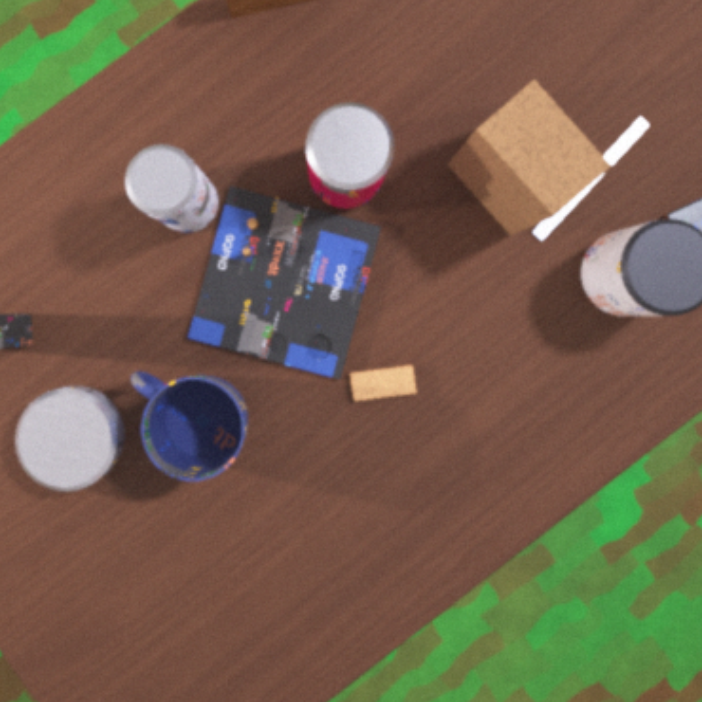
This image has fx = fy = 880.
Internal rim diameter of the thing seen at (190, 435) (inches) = 3.0 inches
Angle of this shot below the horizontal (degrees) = 87 deg
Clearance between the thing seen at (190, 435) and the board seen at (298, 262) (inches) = 1.0 inches
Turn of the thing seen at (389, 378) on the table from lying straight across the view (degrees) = 7 deg
